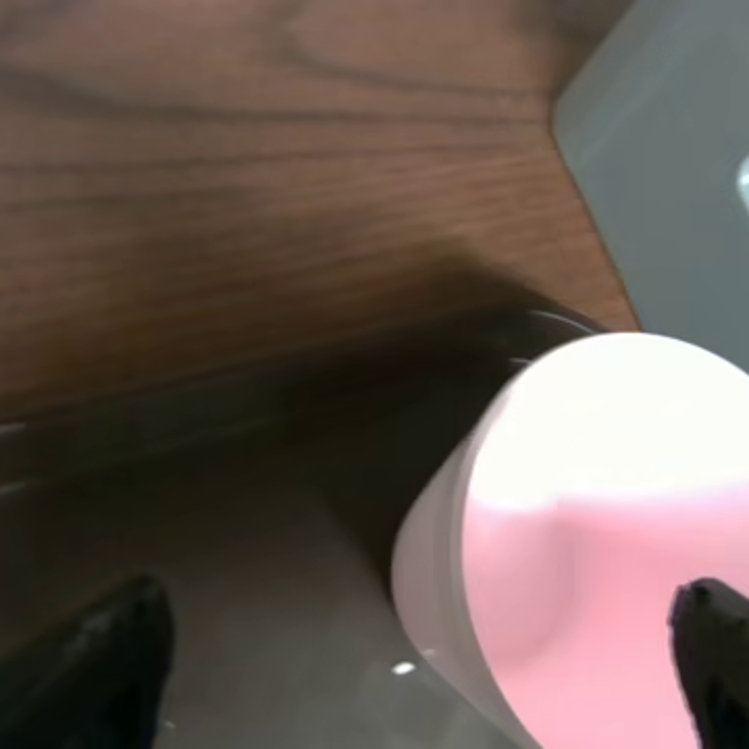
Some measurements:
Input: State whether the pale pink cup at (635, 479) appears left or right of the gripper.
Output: right
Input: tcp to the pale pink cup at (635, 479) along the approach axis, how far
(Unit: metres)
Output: 0.052
